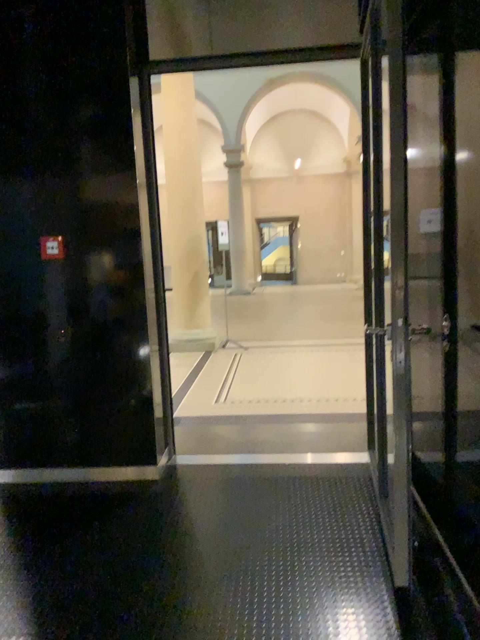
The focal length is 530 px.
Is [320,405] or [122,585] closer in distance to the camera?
[122,585]

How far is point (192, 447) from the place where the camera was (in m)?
3.86

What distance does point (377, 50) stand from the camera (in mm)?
2537

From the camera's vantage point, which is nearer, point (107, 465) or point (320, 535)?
point (320, 535)

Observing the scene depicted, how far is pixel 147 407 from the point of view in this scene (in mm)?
3271

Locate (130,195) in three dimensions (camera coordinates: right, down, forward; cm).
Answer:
(-64, -70, 314)

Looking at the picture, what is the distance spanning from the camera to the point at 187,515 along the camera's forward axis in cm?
288

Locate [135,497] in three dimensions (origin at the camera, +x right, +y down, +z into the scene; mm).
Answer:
(-605, 1074, 3100)

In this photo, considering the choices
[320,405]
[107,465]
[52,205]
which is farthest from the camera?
[320,405]

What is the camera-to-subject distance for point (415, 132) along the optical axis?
8.77ft

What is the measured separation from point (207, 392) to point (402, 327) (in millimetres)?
3130

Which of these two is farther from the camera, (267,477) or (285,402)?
(285,402)

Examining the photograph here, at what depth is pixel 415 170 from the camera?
262cm

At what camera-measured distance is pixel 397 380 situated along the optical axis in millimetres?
2035

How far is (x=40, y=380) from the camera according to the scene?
10.9 feet

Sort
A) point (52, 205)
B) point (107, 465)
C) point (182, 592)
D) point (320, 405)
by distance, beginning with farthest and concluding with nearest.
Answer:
point (320, 405) > point (107, 465) > point (52, 205) > point (182, 592)

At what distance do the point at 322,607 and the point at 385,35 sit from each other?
2.54 meters

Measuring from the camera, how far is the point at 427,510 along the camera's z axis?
2693mm

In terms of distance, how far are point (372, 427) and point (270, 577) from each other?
1279 mm

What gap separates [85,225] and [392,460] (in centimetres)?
214

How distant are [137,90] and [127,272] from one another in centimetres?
105

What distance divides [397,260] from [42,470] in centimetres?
258

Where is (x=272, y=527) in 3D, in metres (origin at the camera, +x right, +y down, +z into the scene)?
(0.17, 1.10, 2.72)
